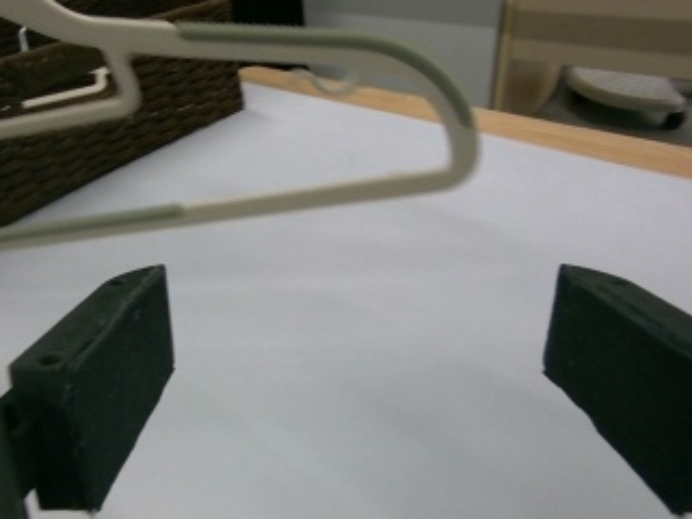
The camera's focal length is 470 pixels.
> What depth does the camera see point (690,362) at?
Its depth is about 2.8 in.
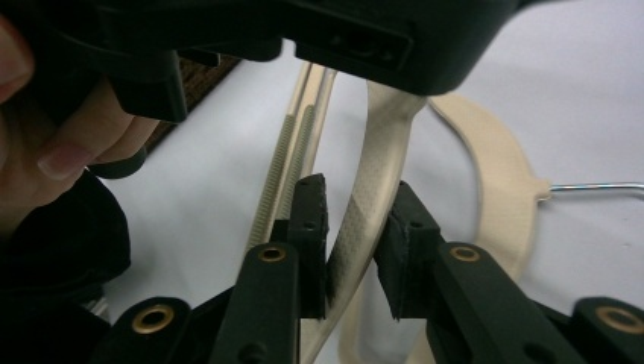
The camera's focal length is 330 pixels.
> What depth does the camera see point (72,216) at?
Its depth is about 6.4 in.
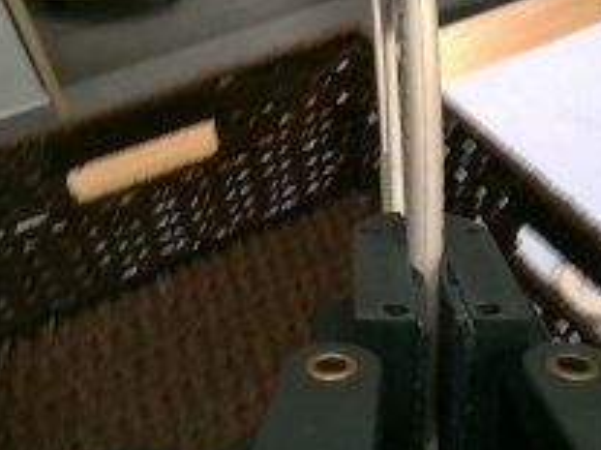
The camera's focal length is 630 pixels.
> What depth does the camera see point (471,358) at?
Its depth is about 3.0 in.
